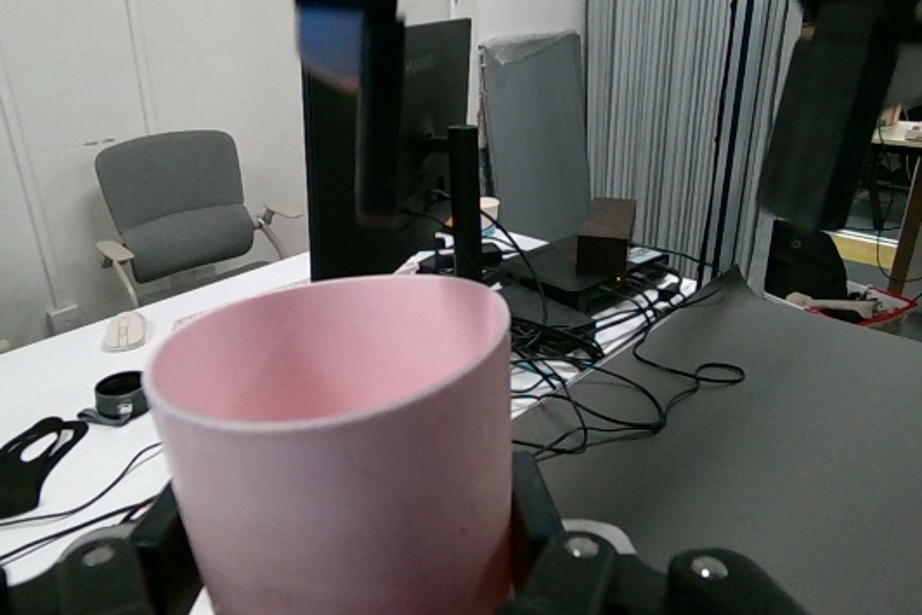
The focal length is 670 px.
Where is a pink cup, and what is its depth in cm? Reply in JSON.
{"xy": [324, 510], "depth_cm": 9.6}
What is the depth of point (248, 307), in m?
0.15
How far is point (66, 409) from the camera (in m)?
0.91
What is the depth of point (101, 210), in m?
2.16
